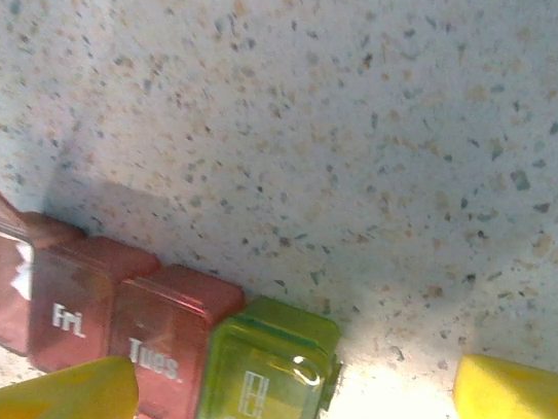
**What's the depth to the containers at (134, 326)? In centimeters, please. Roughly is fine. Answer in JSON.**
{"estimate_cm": 10}

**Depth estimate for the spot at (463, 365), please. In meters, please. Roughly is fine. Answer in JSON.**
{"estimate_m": 0.09}

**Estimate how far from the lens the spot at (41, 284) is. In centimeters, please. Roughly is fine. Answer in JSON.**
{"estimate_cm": 11}

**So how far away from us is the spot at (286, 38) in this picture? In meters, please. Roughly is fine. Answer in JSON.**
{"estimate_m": 0.10}

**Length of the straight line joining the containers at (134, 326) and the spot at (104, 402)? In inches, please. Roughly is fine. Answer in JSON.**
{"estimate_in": 1}

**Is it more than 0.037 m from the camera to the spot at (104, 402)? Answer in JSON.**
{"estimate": true}

